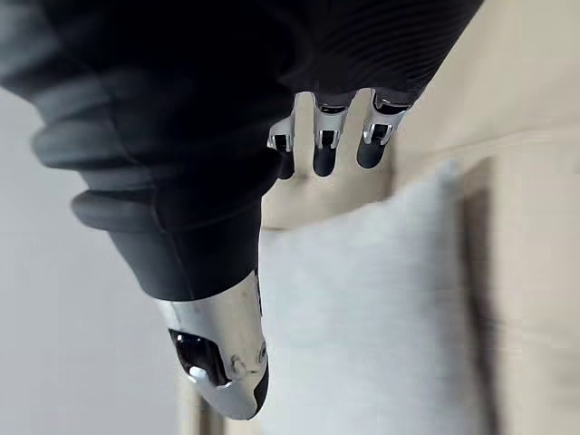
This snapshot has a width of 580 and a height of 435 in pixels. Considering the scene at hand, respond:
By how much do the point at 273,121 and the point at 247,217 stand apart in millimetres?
23

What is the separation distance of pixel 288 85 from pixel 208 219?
0.122ft

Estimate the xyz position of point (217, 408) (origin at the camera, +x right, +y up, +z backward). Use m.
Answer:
(-0.022, -0.061, -0.093)

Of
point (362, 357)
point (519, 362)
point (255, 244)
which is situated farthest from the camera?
point (362, 357)

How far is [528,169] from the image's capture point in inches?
9.11

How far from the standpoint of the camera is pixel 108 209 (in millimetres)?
59

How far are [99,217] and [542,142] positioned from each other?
0.305m

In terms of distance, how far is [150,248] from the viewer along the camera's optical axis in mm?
63

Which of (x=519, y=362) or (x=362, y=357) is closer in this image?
(x=519, y=362)

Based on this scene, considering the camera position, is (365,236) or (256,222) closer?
(256,222)

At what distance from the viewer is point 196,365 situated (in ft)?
0.257

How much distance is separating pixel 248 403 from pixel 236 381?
11 millimetres

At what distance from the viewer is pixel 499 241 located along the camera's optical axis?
0.258 m

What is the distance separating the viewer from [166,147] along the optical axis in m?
0.050

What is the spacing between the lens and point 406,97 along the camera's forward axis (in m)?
0.100

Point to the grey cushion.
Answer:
(381, 317)

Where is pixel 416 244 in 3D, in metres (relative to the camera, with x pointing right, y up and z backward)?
(0.150, -0.017, -0.307)

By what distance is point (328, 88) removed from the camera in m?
0.086
